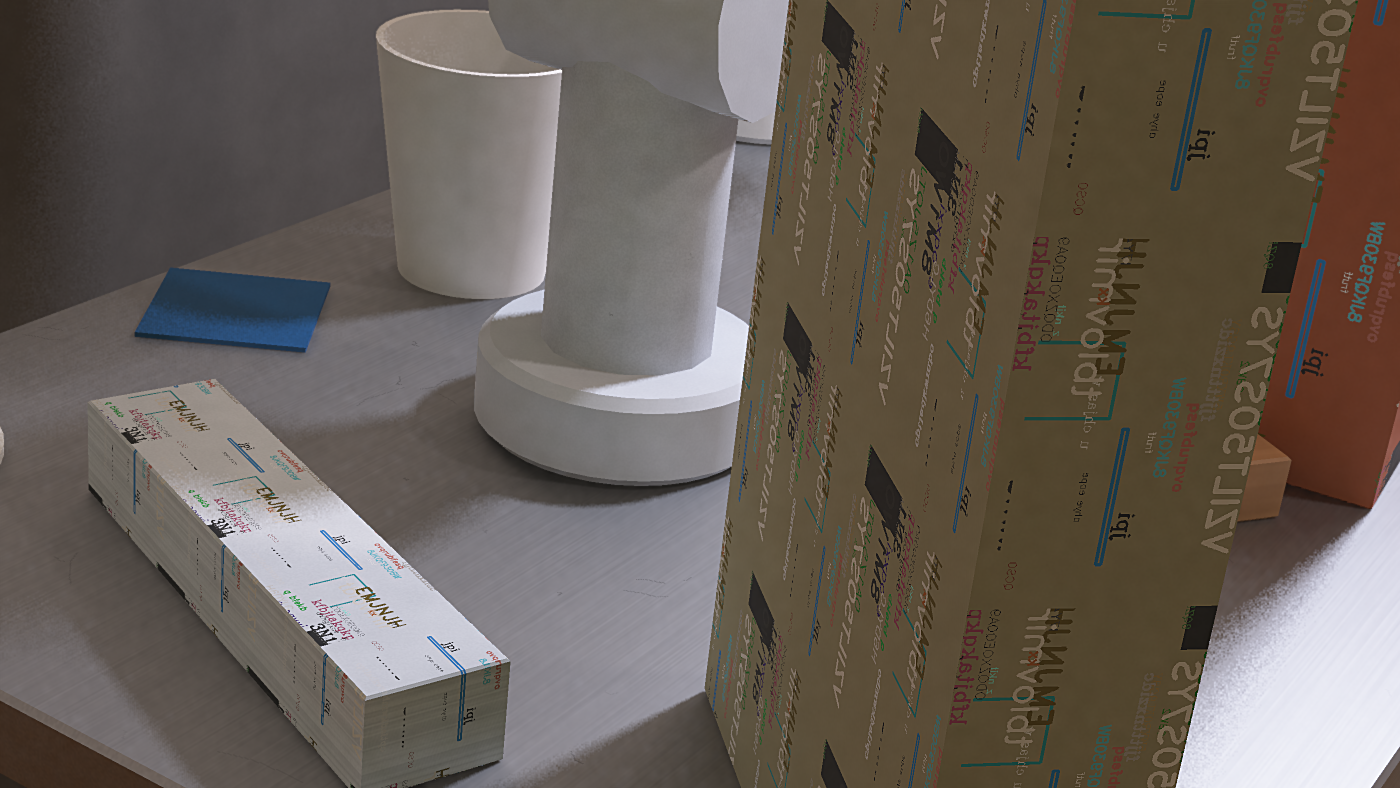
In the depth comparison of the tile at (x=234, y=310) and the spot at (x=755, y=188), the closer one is the tile at (x=234, y=310).
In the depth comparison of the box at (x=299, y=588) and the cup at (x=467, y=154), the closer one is the box.
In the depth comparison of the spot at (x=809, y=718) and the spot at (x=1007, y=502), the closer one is the spot at (x=1007, y=502).
